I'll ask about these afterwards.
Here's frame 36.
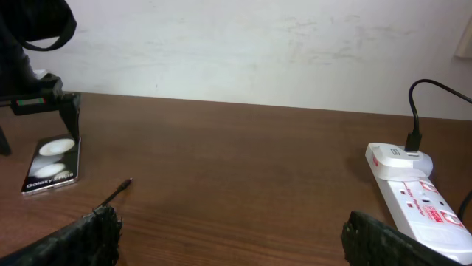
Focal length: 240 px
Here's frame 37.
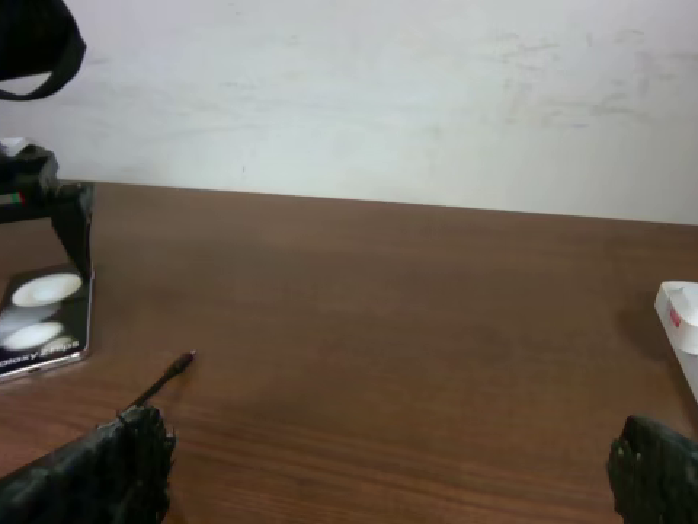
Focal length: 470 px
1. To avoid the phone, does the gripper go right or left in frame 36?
right
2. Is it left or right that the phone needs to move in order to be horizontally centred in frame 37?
right
